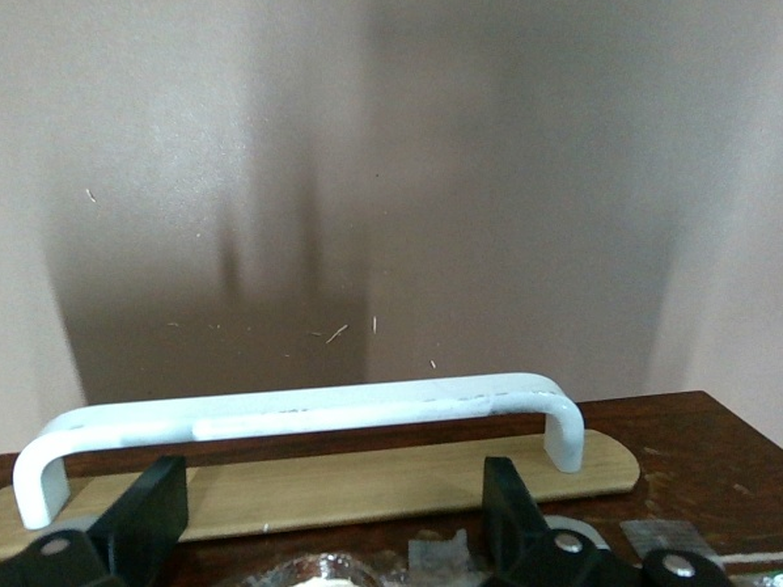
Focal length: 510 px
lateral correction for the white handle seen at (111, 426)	left by 6 cm
